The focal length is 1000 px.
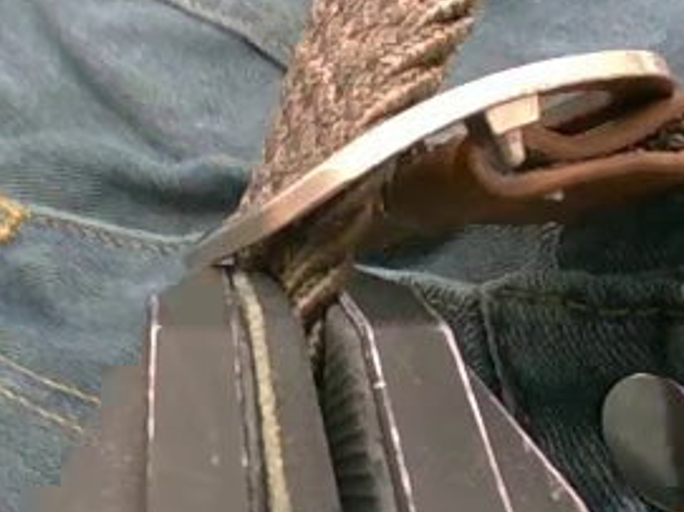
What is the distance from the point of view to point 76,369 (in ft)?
0.576

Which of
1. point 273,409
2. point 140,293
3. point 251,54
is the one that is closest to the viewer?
point 273,409

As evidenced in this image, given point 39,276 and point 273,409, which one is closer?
point 273,409

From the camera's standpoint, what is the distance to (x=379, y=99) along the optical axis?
0.088 meters

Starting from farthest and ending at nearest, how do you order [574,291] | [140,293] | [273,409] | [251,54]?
[251,54], [140,293], [574,291], [273,409]

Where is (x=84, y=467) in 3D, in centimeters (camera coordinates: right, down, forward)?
(-1.8, 1.4, 6.5)

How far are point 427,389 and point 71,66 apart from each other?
19.7 cm

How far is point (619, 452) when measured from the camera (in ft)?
0.364

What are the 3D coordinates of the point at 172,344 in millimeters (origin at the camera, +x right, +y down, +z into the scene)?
(-13, 7, 72)

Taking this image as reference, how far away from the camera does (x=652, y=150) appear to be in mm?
102

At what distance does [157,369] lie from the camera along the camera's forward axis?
7.0 centimetres

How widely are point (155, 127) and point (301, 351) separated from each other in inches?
6.25

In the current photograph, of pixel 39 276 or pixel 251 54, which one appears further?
pixel 251 54

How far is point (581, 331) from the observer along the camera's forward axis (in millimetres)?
112

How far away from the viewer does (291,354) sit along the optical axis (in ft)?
0.244

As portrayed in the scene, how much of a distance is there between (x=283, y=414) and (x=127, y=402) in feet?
0.038

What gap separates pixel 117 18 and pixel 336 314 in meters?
0.192

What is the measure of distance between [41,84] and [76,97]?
0.039 feet

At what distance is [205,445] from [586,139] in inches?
2.13

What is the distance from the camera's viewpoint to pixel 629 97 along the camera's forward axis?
0.332 ft

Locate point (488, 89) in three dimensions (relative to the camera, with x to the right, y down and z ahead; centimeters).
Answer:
(1.3, -1.5, 9.0)

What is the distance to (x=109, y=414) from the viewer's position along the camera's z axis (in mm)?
69
